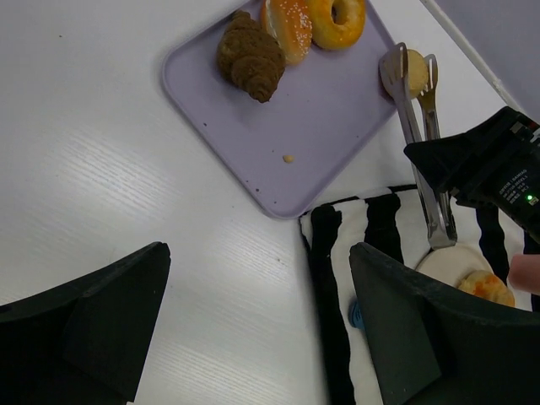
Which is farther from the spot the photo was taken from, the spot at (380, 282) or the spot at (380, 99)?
The spot at (380, 99)
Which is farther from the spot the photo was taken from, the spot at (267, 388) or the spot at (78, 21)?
The spot at (267, 388)
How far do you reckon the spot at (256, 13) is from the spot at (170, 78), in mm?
Around 123mm
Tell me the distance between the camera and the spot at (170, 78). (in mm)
Around 327mm
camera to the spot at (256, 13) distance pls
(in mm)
Around 359mm
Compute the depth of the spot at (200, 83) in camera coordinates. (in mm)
Around 340mm
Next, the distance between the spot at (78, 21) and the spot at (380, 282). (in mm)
Around 344mm
